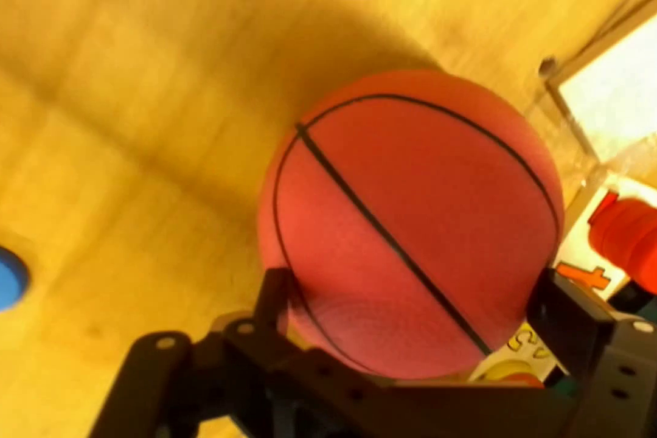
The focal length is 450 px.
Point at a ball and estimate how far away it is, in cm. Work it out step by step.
Location: (411, 210)
Edges: (274, 158), (534, 283)
Size in the image = sqrt((534 - 274)^2 + (283 - 158)^2) = 288 px
Physical size: about 9.6 cm
Depth = focal length * physical size / size in the image = 450 * 9.6 / 288 = 15.0 cm
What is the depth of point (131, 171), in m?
0.219
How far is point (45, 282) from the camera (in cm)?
24.0
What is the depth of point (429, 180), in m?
0.137
